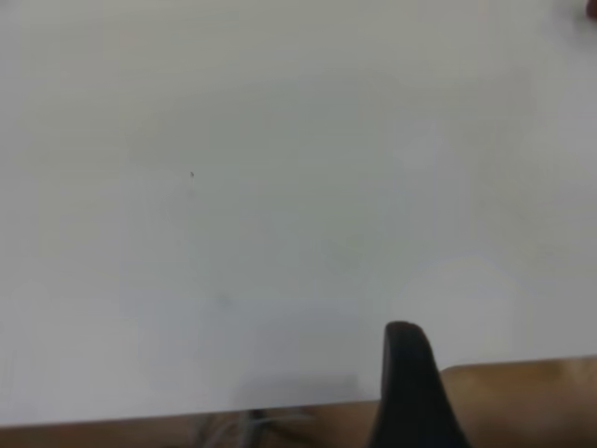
Question: depth from camera for the spot at column 444, row 219
Tell me briefly.
Answer: Its depth is about 21.4 inches.

Question: For the spot at column 292, row 249 and the spot at column 419, row 391, whose distance to the camera is larger? Tell me briefly.
Answer: The spot at column 292, row 249 is more distant.

Question: Could you estimate how far the spot at column 41, row 216 is from the camera? Tell me briefly.
Answer: About 23.3 inches.

Question: Quick one: the spot at column 284, row 399 nearer the lens than the spot at column 406, row 395?
Answer: No

Question: Please determine how far apart the spot at column 41, row 216 and the spot at column 292, row 249 are. Tell me briefly.
Answer: 10.3 inches or so.

